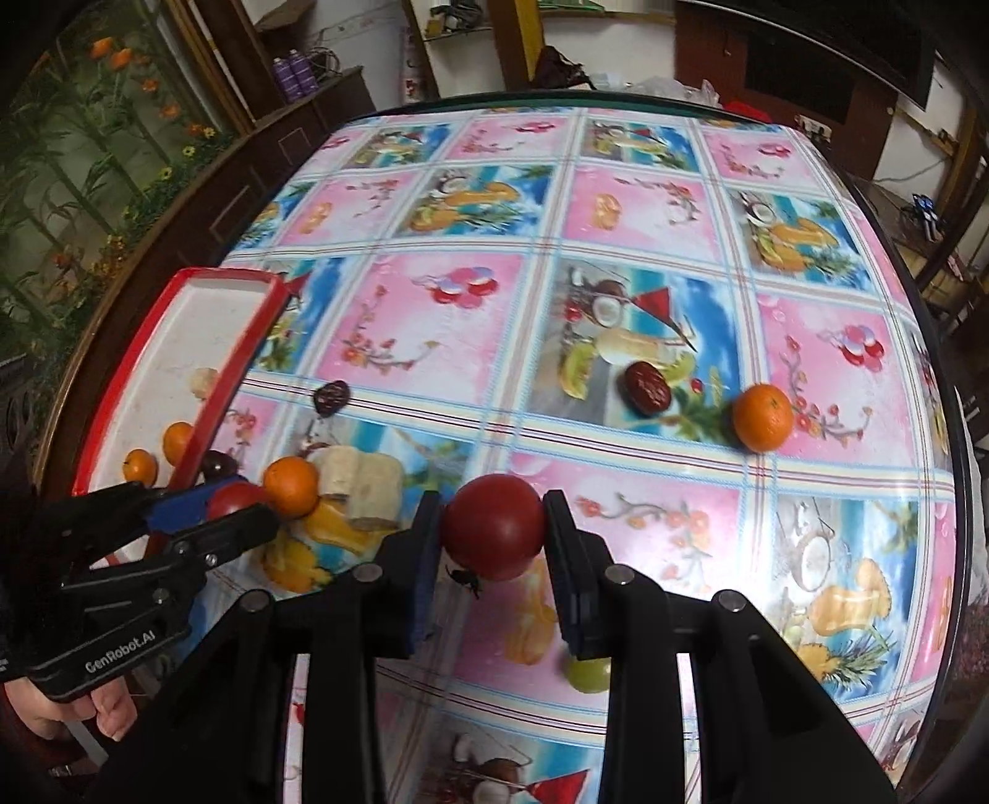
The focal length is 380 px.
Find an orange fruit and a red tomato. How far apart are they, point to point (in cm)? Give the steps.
Orange fruit: at (760, 411), depth ≈ 15.2 cm
Red tomato: at (492, 529), depth ≈ 9.9 cm
Offset across the image ≈ 13.5 cm
Depth offset = 15.2 − 9.9 = 5.3 cm
Total distance = √(offset across the image² + depth offset²) = √(13.5² + 5.3²) = 14.5 cm
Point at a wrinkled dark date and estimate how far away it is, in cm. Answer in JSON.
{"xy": [647, 392], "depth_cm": 17.9}
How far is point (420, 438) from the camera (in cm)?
20.8
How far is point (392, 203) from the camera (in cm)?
32.6
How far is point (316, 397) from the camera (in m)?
0.22
